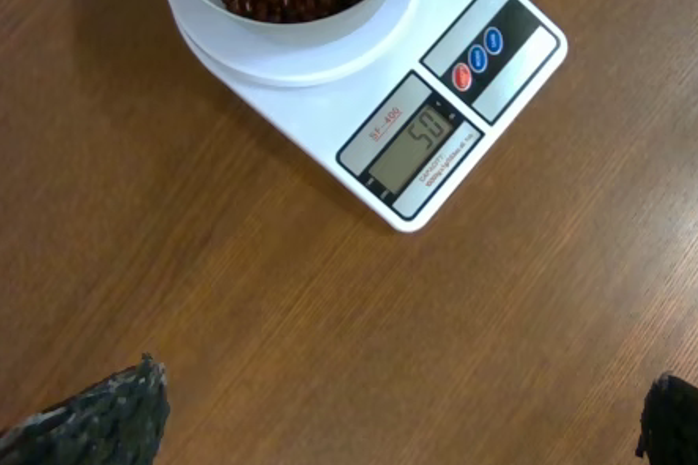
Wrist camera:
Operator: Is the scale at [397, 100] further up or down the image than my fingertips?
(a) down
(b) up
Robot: b
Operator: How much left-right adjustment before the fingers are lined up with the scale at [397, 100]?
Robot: left: 0.3 inches
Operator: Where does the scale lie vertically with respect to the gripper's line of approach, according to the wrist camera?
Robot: up: 0.2 inches
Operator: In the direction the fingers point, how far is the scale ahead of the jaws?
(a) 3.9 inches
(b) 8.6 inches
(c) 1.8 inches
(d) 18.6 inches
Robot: b
